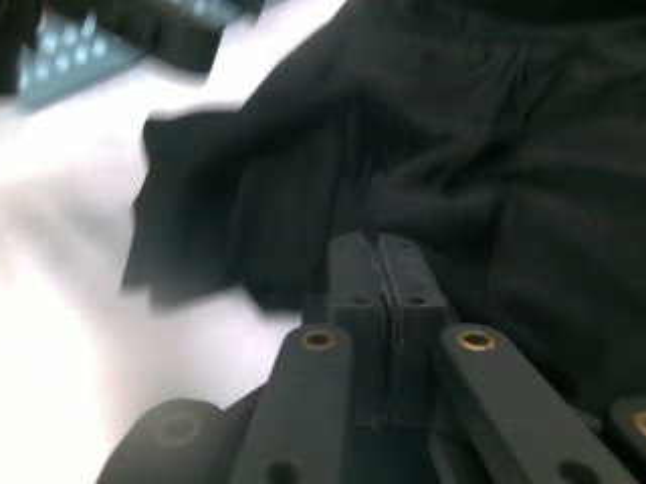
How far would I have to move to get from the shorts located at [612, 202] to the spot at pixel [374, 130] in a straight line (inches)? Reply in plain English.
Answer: Roughly 4.6 inches in a straight line.
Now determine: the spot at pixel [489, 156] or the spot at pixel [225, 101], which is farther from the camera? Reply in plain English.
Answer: the spot at pixel [225, 101]
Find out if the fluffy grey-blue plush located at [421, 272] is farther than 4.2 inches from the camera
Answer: I can't tell, because I don't see any fluffy grey-blue plush.
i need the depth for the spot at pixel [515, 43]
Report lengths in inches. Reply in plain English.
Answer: Somewhere near 11.4 inches.
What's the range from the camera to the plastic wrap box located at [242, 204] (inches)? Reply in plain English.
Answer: I don't see any plastic wrap box in this image.
